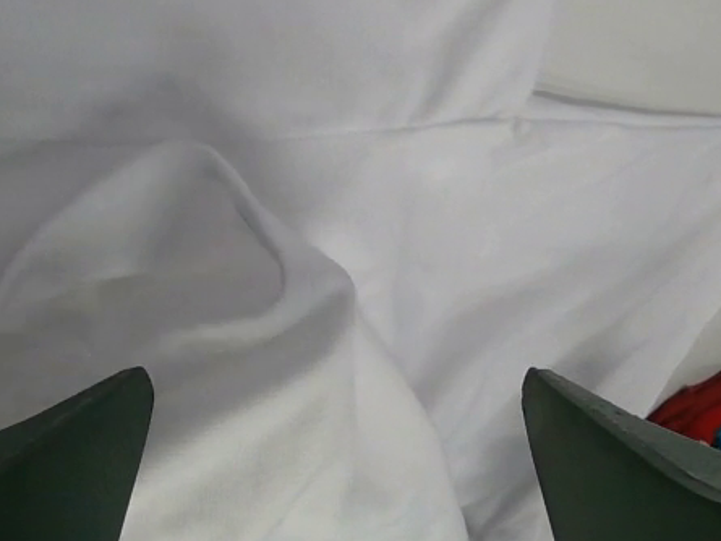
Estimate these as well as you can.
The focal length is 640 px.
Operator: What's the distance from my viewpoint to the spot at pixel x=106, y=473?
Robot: Depth: 118mm.
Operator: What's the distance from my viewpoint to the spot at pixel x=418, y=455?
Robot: Depth: 249mm.
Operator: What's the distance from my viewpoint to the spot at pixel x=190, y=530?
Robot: Depth: 178mm.
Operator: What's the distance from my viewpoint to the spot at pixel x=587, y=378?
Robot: Depth: 402mm.
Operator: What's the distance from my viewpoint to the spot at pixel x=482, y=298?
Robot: Depth: 274mm.
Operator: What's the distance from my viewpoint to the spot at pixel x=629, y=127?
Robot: Depth: 277mm.
